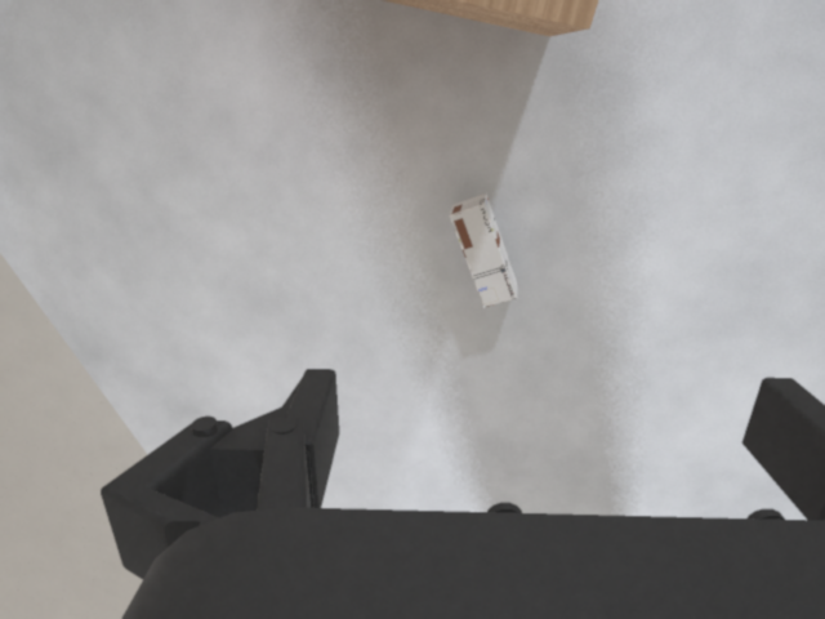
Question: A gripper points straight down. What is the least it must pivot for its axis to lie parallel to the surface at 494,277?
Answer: roughly 90°

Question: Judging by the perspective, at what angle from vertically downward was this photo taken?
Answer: roughly 28°

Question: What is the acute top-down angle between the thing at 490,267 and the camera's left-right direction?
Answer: roughly 68°

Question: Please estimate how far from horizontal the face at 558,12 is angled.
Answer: roughly 0°

